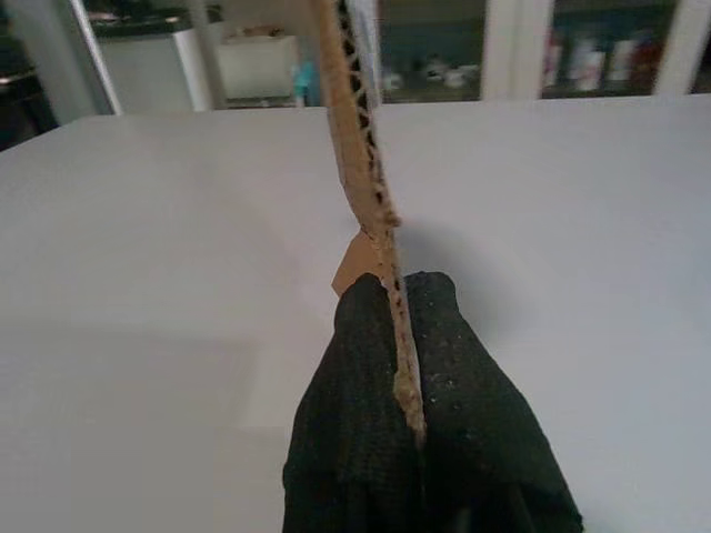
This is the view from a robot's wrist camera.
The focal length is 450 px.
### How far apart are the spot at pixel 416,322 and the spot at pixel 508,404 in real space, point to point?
18mm

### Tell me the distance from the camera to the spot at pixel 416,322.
72mm

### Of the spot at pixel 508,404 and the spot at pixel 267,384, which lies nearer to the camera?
The spot at pixel 508,404

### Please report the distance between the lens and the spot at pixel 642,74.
901mm

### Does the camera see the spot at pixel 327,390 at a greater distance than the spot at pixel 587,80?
No

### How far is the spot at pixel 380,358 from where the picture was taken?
68mm

